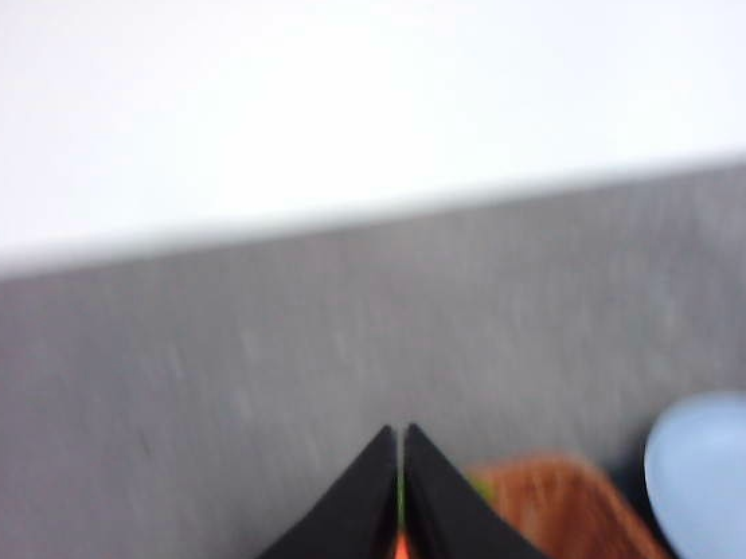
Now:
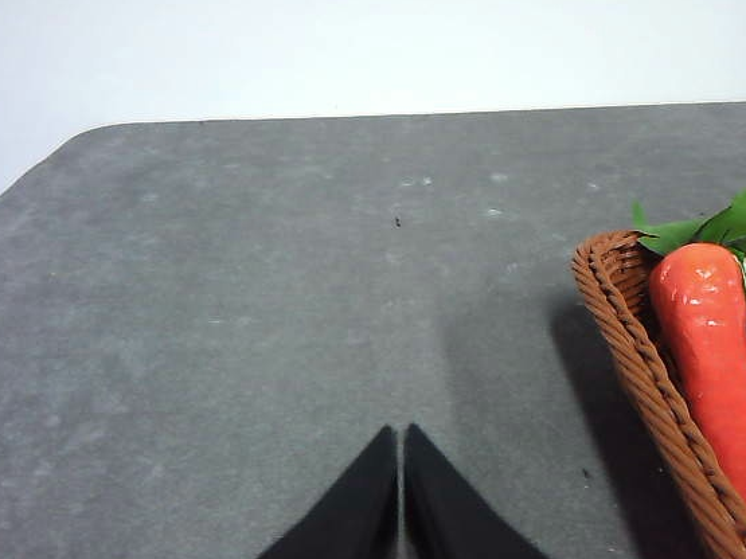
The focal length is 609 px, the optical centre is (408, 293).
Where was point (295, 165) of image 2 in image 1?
[29, 354]
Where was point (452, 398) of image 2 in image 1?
out of view
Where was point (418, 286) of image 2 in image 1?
[166, 540]
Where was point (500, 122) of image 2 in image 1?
[259, 256]
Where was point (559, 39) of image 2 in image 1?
[306, 174]
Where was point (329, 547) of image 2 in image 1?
on the gripper
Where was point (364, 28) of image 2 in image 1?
[97, 179]
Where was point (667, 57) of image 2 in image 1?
[407, 180]
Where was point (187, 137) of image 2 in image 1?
out of view
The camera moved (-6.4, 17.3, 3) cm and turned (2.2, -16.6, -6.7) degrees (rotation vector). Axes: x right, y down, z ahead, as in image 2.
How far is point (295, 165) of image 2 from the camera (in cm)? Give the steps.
In image 1: (29, 354)
Lens distortion: small
Without the rotation = (29, 354) rotated by (-2.2, 16.6, 6.7) degrees = (235, 339)
Parallax in y = 339 - 165 = 174 px
Pixels from centre = 339 - 293 = 46 px
Depth = (focal length × move down - pixels from centre × move ahead) / parallax = (609 × 17.3 - 46 × 3) / 174 = (10535.7 - 138) / 174 = 10397.7 / 174 = 59.8 cm
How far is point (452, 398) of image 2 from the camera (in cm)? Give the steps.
In image 1: out of view, so can't triangulate
Depth ≈ 31.5 cm
